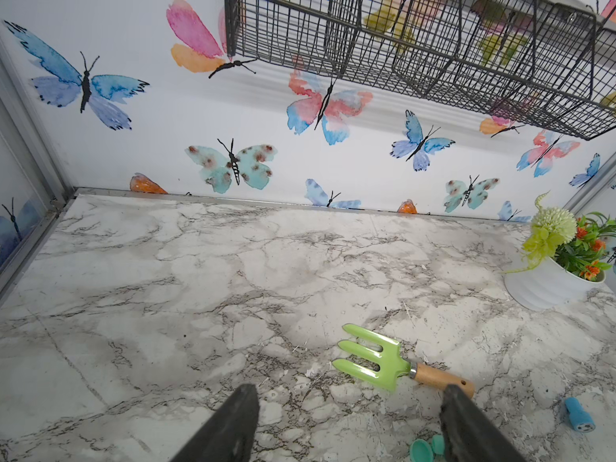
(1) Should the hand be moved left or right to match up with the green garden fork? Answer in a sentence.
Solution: The side of the gripper that the green garden fork is on is the right.
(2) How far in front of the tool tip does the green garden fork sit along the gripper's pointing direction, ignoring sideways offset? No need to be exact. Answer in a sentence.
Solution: Counting only the direction the gripper points, the green garden fork is ahead of the jaw tips by 197 mm.
